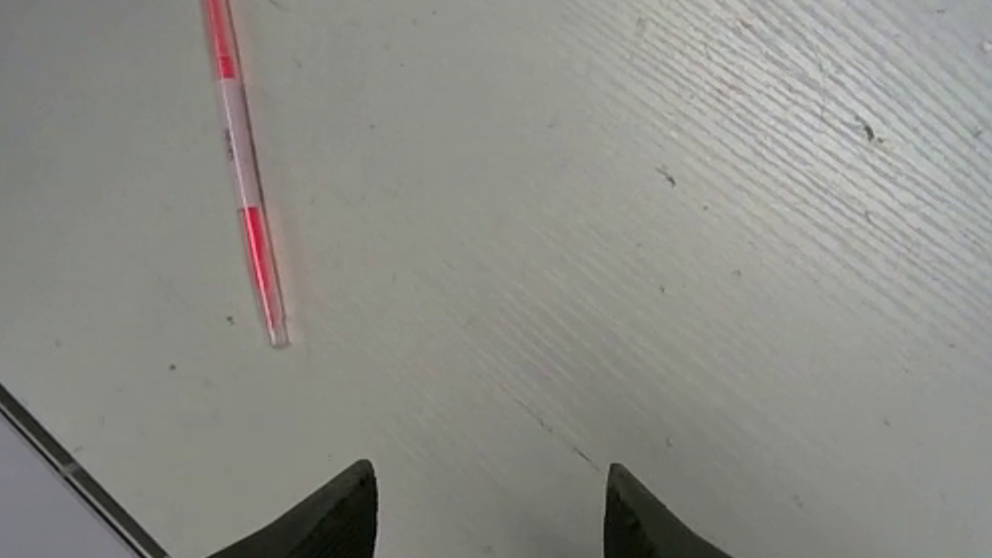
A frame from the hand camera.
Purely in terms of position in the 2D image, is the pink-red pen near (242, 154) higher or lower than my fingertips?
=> higher
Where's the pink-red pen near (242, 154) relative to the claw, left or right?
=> left
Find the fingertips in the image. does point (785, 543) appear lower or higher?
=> lower
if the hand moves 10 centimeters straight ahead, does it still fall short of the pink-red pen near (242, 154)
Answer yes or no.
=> yes
